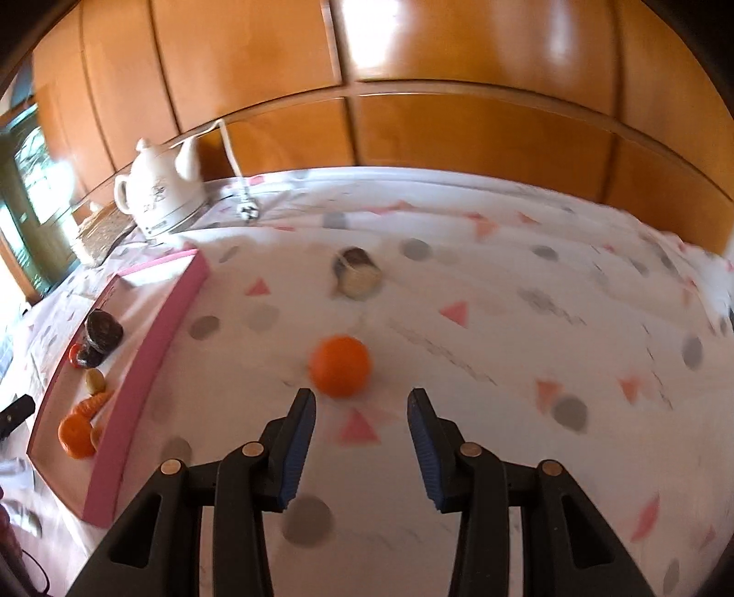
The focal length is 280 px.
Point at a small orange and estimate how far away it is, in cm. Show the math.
Position in the image: (340, 368)
Opposite edges: (309, 366), (371, 366)
Span in the image = 371 − 309 = 62 px
Physical span ≈ 3.7 cm
Depth = focal length × physical span / span in the image = 280 × 3.7 / 62 = 16.7 cm
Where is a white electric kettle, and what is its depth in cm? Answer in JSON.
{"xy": [161, 191], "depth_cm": 34.6}
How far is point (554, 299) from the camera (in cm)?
20.9
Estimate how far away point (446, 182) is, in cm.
34.2
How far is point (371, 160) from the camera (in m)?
0.379
